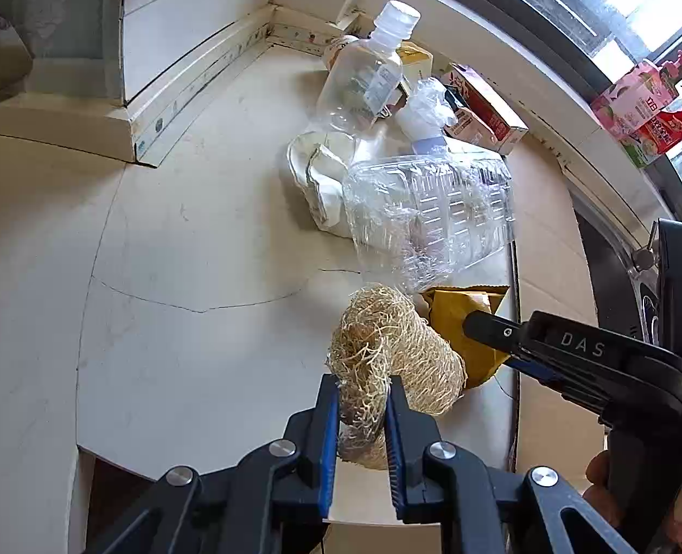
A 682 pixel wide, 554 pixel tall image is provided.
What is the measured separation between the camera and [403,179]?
0.712 feet

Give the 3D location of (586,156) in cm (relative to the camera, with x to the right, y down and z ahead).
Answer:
(44.6, -23.3, 47.0)

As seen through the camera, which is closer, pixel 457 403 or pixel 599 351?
pixel 599 351

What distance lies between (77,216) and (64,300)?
0.061 metres

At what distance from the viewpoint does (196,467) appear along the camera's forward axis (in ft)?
0.478

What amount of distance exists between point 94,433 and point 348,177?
0.215 meters

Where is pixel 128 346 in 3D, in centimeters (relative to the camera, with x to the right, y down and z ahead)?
(-12.0, 3.7, 15.9)

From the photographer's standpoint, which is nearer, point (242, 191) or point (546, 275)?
point (242, 191)

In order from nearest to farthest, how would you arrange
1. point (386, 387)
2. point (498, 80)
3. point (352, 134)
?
point (386, 387), point (352, 134), point (498, 80)

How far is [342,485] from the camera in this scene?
0.168 metres

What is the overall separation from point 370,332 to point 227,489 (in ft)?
0.248

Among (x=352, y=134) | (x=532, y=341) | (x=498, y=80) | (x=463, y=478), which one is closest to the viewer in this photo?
(x=463, y=478)

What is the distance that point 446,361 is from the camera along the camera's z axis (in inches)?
6.47

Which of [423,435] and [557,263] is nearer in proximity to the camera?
[423,435]

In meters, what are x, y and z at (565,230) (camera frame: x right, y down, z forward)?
(0.292, -0.067, 0.368)

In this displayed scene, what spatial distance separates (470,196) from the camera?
0.791 feet

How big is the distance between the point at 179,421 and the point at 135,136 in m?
0.187

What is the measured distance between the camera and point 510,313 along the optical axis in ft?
0.880

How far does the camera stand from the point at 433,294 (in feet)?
0.747

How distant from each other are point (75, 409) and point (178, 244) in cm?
12.0

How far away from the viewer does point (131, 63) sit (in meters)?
0.153

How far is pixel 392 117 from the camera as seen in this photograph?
1.095 ft

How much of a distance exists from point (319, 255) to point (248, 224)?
5.3 centimetres
